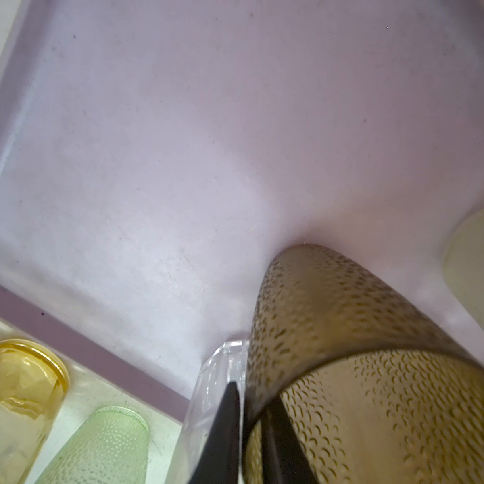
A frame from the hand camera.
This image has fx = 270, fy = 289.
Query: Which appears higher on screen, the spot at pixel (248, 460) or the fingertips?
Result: The fingertips are higher in the shot.
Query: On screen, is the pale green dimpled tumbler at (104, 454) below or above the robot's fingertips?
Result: The pale green dimpled tumbler at (104, 454) appears below the robot's fingertips in the frame.
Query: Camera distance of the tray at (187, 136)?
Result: About 13.9 centimetres from the camera.
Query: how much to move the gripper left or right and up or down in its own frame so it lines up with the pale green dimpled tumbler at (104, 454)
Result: You'd move 9.4 centimetres left and 10.4 centimetres down.
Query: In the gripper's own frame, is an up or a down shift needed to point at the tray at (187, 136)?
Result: Move up.
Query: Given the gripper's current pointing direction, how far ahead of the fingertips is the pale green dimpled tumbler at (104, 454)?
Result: Close to 3.6 centimetres.
